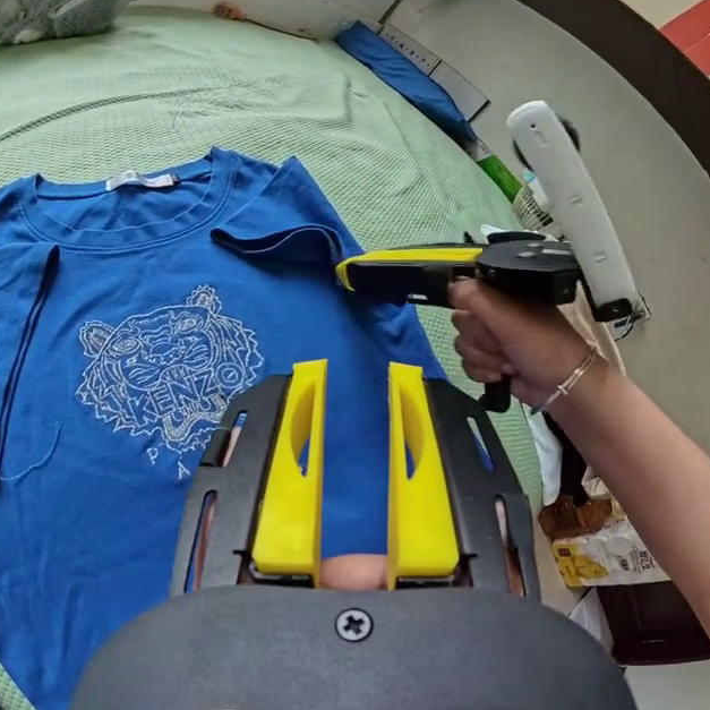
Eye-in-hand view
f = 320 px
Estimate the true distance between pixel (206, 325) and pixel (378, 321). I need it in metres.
0.184

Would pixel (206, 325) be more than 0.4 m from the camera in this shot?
no

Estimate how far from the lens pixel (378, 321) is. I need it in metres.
0.358

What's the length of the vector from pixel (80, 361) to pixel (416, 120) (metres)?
1.149

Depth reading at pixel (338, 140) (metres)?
0.535

